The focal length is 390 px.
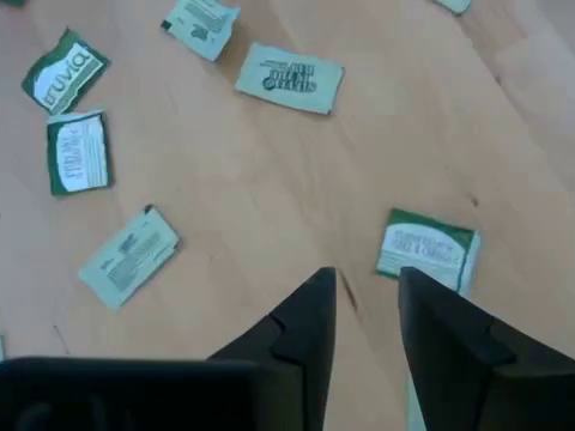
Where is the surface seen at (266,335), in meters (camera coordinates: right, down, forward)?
(-0.003, 0.021, 0.067)

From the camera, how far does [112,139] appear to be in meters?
0.252

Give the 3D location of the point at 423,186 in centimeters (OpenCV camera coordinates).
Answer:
(7.9, -1.7, 21.8)

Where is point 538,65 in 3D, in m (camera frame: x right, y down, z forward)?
(0.150, -0.090, 0.218)

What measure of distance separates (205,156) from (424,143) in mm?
131

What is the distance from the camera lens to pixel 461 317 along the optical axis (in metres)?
0.072

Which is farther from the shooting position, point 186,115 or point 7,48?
point 7,48

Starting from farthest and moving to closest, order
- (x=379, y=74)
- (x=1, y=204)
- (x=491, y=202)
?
(x=1, y=204) → (x=379, y=74) → (x=491, y=202)

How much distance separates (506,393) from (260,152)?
20.1cm

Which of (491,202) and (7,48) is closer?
(491,202)

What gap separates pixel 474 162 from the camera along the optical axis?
215mm

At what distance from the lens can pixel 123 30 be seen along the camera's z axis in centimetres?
26.3

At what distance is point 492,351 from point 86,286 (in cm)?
23.7

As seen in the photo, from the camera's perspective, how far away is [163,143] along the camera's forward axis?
0.247m

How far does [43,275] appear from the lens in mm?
245

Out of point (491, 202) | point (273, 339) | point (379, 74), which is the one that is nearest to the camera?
point (273, 339)

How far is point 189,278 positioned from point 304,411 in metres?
0.180

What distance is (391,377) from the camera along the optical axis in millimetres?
205

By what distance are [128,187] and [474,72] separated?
221mm

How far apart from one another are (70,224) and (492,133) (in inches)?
10.22

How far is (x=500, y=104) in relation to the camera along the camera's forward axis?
218 millimetres

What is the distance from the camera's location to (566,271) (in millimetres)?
199
